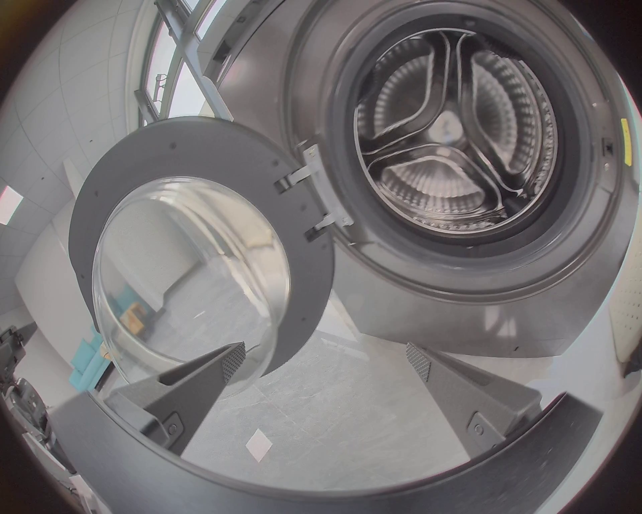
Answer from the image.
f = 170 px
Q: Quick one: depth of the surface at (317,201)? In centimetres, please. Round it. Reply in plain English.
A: In camera coordinates, the surface at (317,201) has a depth of 23 centimeters.
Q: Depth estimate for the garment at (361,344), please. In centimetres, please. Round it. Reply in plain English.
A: I don't see any garment in this image.
